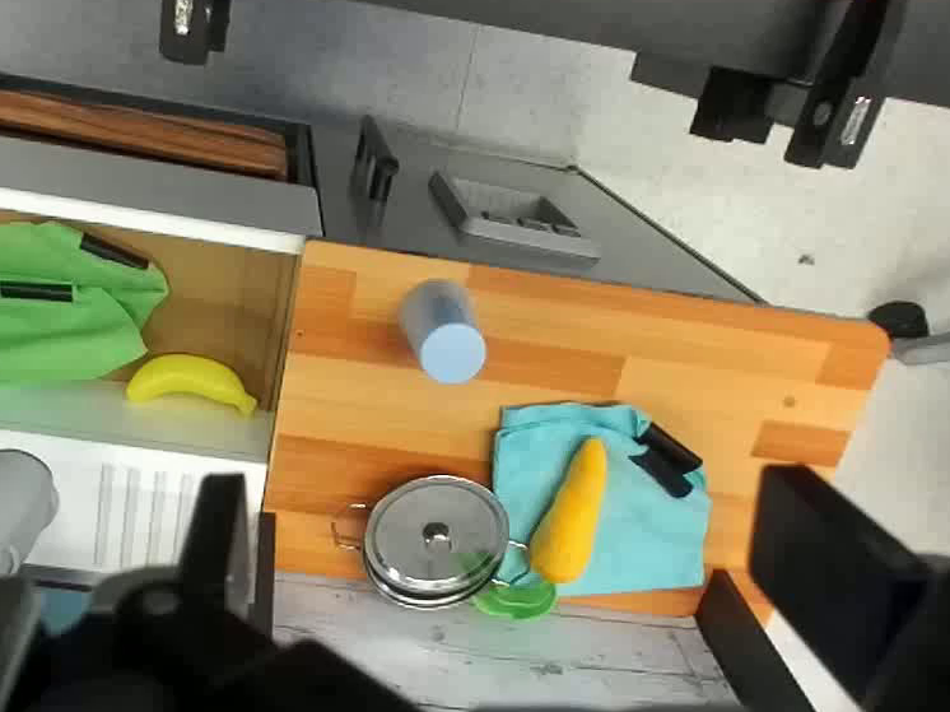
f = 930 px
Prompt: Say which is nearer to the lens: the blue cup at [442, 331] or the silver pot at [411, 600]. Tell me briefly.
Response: the blue cup

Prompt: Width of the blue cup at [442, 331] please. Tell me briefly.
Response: Something like 1.6 inches.

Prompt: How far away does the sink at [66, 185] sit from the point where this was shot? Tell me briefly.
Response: I'd estimate 24.3 inches.

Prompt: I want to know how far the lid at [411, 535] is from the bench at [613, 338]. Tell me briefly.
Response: Estimated: 7.6 inches.

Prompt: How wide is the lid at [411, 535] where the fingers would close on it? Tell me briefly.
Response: 4.0 inches, roughly.

